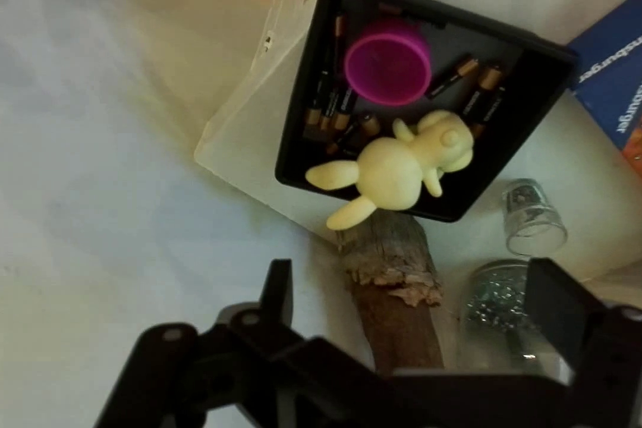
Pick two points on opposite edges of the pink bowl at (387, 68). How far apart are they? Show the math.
Physical size ≈ 5.6 cm
Edges: (343, 61), (430, 61)
Apparent size = 430 - 343 = 87 px
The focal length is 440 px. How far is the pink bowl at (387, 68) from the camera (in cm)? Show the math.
Depth = focal length × physical size / apparent size = 440 × 5.6 / 87 = 28.3 cm
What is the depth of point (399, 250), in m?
0.44
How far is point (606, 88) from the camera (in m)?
0.29
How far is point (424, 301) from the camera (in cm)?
44.1
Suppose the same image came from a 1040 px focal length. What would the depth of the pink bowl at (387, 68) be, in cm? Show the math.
Depth = focal length × physical size / apparent size = 1040 × 5.6 / 87 = 66.9 cm
